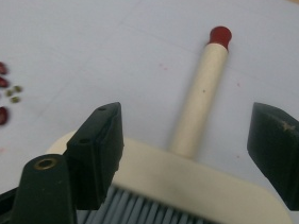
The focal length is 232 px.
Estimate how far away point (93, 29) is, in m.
0.23
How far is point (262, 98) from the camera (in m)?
0.22
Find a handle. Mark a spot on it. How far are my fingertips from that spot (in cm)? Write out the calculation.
Where the fingertips would meet: pixel (186, 125), depth ≈ 11.2 cm
Handle: pixel (201, 99), depth ≈ 20.1 cm
Ahead = object depth - fingertip depth = 20.1 - 11.2 = 8.9 cm
Right of the fingertips ≈ 2.1 cm
Down from the fingertips ≈ -1.8 cm
Straight-line distance = sqrt(ahead^2 + right^2 + down^2) = sqrt(8.9^2 + 2.1^2 + (-1.8)^2) = 9.3 cm
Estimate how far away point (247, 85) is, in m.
0.22
